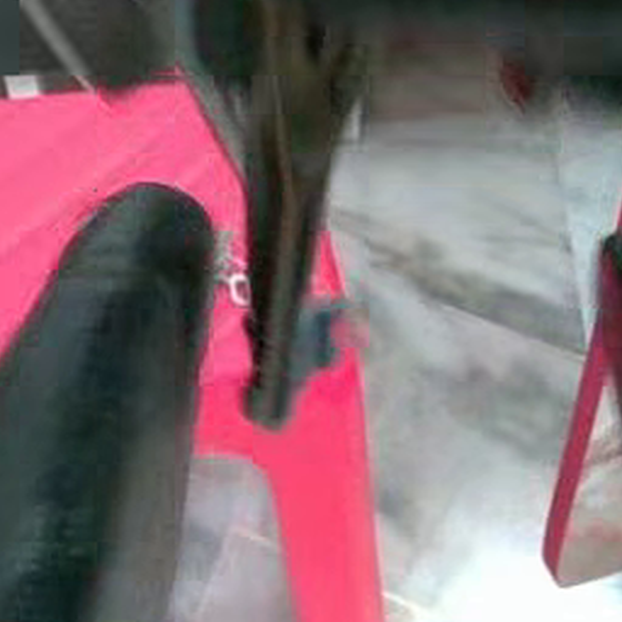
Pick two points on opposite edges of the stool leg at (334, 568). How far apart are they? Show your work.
Actual span ≈ 5.7 cm
Edge pixels: (288, 573), (378, 564)
Apparent span = √((378 − 288)² + (573 − 564)²) = 90 px
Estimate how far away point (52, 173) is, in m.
0.654
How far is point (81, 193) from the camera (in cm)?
63.6
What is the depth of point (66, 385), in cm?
6.7
